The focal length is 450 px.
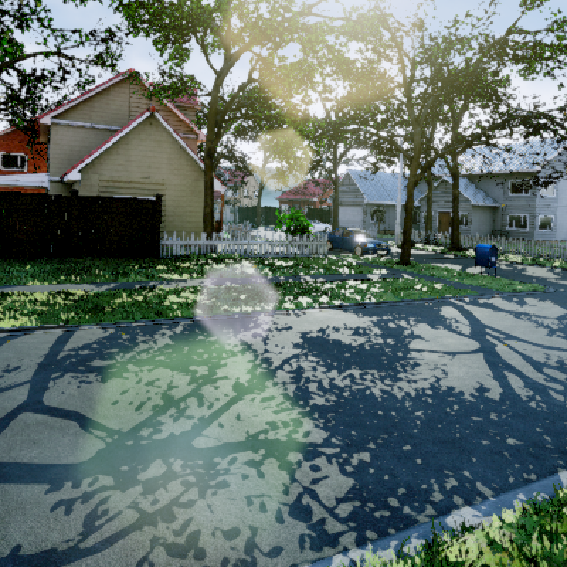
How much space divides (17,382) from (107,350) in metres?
1.56

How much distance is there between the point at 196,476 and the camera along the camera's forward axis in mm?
4255

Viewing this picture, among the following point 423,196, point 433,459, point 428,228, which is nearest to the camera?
point 433,459

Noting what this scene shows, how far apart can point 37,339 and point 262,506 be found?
5672 mm

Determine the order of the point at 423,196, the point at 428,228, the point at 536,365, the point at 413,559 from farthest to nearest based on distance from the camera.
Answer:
the point at 423,196, the point at 428,228, the point at 536,365, the point at 413,559

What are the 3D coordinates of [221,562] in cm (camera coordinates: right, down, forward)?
(-43, 186, 336)

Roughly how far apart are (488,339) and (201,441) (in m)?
6.61

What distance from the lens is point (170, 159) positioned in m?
20.8

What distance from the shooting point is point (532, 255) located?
29.0 metres

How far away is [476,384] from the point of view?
689 cm

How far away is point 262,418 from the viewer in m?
5.43

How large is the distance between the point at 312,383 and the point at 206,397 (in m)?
1.52

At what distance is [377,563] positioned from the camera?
342 cm

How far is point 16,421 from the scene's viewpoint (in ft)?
16.3

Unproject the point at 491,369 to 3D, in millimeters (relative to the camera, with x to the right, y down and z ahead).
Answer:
(3257, 1287, 7595)

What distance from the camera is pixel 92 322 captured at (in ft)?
29.8

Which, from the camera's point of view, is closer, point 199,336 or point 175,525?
point 175,525

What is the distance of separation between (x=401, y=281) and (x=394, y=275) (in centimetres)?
177

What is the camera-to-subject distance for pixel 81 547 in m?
3.36

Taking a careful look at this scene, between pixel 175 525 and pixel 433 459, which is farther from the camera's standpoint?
pixel 433 459

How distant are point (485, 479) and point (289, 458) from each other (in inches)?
70.9

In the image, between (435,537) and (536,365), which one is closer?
(435,537)

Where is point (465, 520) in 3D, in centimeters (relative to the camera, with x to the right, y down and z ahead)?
(143, 184, 399)
